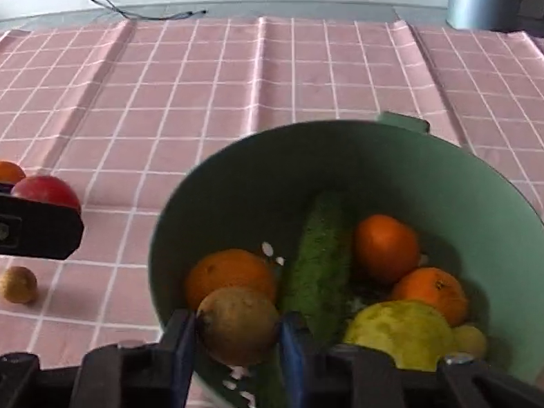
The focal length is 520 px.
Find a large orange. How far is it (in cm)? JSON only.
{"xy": [230, 266], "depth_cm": 24.9}
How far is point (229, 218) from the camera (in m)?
0.295
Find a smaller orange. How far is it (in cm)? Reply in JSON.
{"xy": [437, 288], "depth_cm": 26.0}
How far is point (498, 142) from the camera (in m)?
0.416
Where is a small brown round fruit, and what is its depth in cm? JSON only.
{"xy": [238, 316], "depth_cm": 13.9}
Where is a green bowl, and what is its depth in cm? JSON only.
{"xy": [249, 194], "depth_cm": 30.0}
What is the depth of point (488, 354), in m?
0.242
